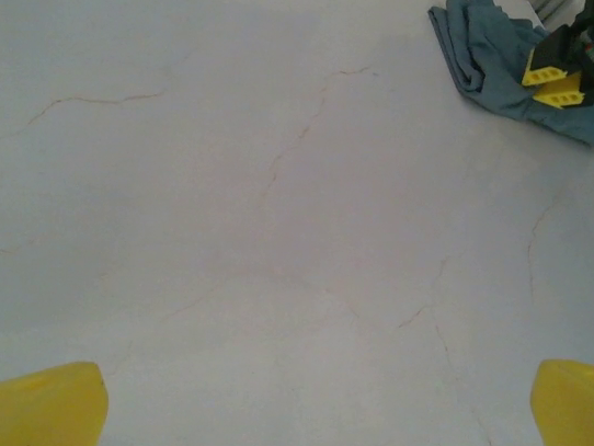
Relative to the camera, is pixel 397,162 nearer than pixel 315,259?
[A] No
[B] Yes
A

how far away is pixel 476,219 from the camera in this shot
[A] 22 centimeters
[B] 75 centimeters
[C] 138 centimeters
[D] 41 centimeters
D

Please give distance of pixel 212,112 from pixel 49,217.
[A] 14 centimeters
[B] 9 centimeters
A

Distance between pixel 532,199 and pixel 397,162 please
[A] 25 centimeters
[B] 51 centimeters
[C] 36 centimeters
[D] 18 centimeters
D

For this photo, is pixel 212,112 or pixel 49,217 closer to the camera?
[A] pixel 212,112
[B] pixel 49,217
B

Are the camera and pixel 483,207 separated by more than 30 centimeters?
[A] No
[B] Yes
B

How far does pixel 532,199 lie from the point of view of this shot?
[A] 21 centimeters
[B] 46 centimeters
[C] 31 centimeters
B

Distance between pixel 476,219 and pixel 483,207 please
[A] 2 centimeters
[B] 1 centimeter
A

